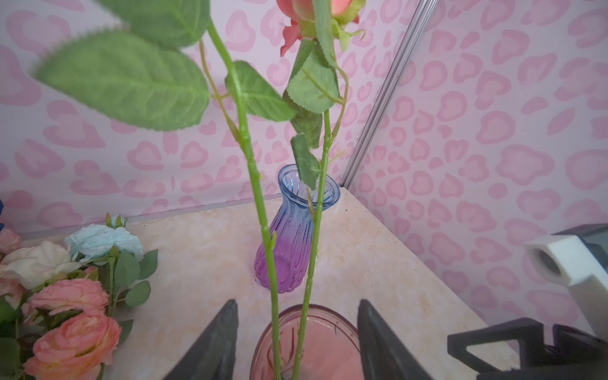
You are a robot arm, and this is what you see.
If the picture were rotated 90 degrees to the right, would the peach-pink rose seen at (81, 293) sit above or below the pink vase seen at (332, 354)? above
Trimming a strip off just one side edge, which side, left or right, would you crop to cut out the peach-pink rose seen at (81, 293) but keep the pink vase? left
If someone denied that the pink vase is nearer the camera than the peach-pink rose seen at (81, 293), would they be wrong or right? wrong
